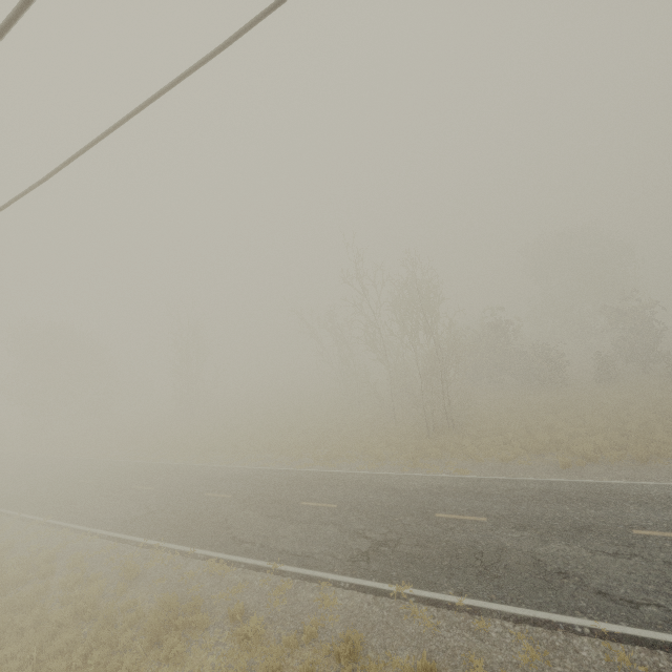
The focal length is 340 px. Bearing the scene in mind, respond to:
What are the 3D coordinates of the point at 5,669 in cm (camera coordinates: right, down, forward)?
(-861, 869, 876)

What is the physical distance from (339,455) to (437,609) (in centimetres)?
1188

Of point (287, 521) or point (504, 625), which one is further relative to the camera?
point (287, 521)

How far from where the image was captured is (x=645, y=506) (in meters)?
11.3

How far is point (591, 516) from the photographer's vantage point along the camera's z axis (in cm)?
1120

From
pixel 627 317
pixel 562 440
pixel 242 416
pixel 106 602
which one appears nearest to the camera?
pixel 106 602

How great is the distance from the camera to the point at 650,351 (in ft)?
92.2

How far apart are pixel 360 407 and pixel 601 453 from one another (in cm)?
1899

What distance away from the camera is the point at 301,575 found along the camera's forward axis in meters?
10.6

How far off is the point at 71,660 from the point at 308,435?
1742cm

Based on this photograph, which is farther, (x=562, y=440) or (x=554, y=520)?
(x=562, y=440)

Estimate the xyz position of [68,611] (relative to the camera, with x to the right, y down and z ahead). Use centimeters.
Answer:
(-817, 843, 1027)

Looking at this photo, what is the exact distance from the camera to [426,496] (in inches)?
553

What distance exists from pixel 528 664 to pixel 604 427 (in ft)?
49.1

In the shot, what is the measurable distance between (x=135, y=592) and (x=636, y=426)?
78.1 feet

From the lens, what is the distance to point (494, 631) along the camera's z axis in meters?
7.96

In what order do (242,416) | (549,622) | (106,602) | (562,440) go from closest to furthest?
(549,622) → (106,602) → (562,440) → (242,416)

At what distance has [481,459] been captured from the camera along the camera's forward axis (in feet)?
55.8

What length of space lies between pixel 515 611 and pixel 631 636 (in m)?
2.24

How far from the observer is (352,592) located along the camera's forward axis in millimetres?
9742

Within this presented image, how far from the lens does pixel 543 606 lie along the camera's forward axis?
8250 mm

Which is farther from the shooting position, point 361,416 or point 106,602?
point 361,416
